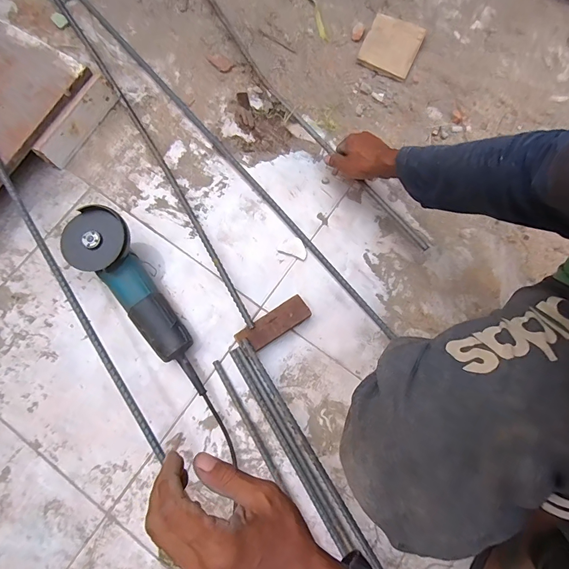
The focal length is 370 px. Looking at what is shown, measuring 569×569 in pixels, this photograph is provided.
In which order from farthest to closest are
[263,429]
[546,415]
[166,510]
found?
[263,429] > [546,415] > [166,510]

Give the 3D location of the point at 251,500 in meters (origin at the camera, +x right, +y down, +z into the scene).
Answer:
(-0.024, 0.154, 0.263)

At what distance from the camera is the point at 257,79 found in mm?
743

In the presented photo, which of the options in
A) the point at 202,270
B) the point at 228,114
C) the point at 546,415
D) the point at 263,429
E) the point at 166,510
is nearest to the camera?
the point at 166,510

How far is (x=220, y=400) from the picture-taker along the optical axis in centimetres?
61.3

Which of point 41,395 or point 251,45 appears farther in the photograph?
point 251,45

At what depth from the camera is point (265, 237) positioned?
0.67 m

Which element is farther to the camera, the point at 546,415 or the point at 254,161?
the point at 254,161

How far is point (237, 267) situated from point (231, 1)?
1.925ft

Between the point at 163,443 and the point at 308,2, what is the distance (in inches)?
36.39

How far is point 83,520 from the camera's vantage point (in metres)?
0.58

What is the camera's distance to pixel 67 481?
1.941 ft

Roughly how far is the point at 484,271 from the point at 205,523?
0.61 metres

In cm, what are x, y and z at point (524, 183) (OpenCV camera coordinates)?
(25.5, -10.7, 38.9)

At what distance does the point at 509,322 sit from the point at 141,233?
1.952 ft

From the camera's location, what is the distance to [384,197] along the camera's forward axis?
69.3 centimetres

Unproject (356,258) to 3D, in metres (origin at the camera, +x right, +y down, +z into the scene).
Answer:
(0.129, -0.047, 0.662)

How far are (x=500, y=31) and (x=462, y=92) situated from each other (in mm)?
183

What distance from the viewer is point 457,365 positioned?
29.2 centimetres

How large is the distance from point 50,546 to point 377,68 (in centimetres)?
102.1

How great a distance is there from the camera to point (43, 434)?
0.60 metres

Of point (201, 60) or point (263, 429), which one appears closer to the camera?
point (263, 429)

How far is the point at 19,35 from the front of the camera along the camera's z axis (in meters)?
0.69
